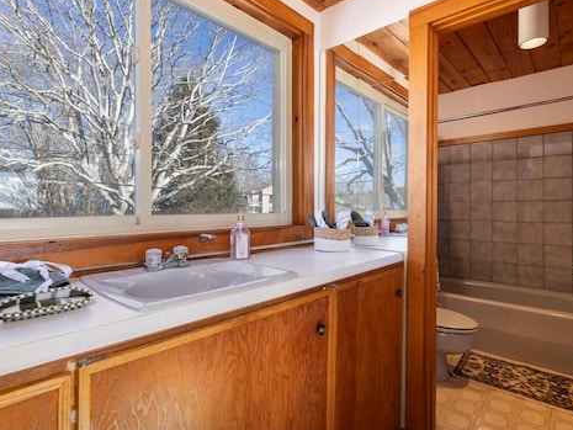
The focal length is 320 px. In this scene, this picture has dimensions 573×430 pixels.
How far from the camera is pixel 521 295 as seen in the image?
8.45 feet

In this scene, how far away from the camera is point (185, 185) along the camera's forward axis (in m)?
1.45

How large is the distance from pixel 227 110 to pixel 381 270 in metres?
1.06

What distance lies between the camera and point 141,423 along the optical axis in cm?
70

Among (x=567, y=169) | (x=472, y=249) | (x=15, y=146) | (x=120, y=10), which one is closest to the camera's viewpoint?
(x=15, y=146)

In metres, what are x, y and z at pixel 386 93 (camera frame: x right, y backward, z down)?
(0.64, -2.00, -0.78)

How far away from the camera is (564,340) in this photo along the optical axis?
6.52 ft

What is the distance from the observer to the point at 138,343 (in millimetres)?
699

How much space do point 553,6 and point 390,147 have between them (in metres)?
1.21

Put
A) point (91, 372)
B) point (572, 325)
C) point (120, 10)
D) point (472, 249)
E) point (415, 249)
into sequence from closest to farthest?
point (91, 372)
point (120, 10)
point (415, 249)
point (572, 325)
point (472, 249)

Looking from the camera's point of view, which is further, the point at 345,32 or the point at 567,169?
the point at 567,169

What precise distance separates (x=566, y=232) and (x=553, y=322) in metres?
0.86

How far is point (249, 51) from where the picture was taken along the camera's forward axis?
1696 millimetres

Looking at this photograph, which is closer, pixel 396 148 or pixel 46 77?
pixel 46 77

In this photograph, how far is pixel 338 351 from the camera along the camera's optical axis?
115cm

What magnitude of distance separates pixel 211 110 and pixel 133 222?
625 mm

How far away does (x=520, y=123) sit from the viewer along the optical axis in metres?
2.67

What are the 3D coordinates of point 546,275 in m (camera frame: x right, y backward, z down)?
(2.17, -2.54, 0.50)

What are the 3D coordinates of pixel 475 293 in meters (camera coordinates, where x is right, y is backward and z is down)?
(1.71, -2.81, 0.71)

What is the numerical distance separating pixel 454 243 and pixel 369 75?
1925mm

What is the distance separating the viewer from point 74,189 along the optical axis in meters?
1.17

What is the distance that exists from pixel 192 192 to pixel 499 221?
8.89ft

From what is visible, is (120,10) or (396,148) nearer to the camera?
(120,10)
